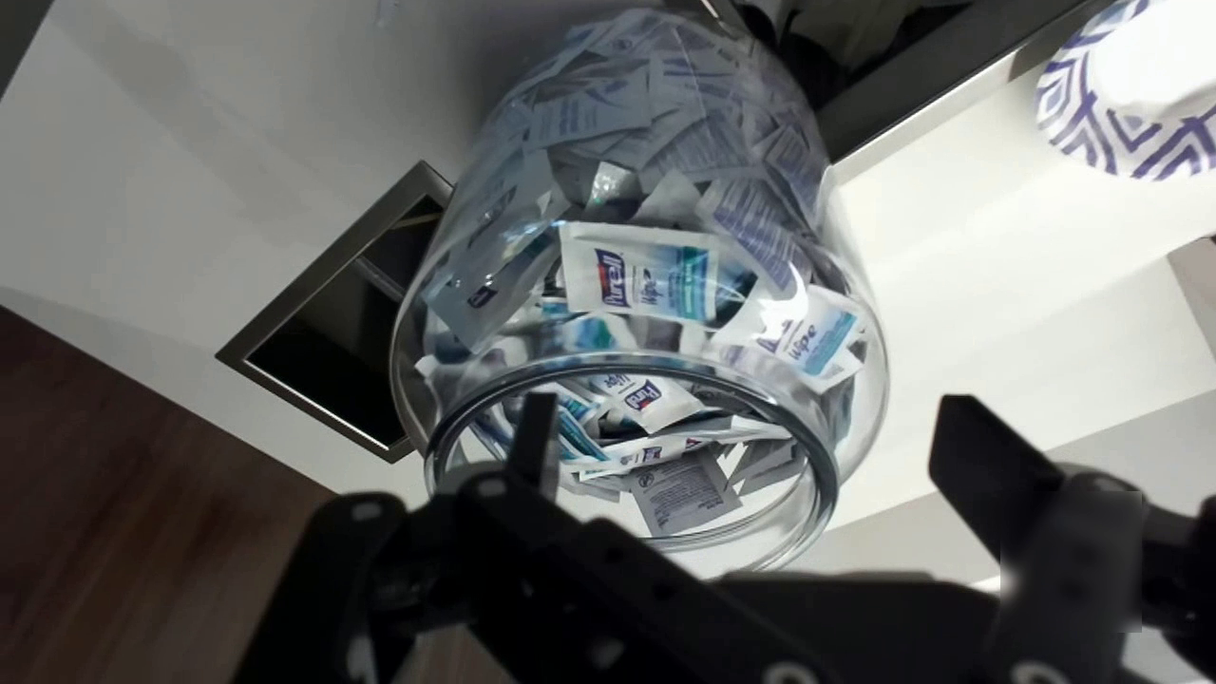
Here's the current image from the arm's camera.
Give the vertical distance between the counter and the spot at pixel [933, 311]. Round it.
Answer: Its height is 0 centimeters.
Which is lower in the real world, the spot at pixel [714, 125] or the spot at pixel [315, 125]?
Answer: The spot at pixel [315, 125] is lower.
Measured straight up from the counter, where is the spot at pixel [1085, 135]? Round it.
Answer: Its height is 3 centimeters.
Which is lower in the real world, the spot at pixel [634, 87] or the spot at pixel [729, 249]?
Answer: The spot at pixel [634, 87] is lower.
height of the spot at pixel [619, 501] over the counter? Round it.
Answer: Its height is 19 centimeters.
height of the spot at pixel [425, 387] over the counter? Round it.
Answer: It's 20 centimeters up.
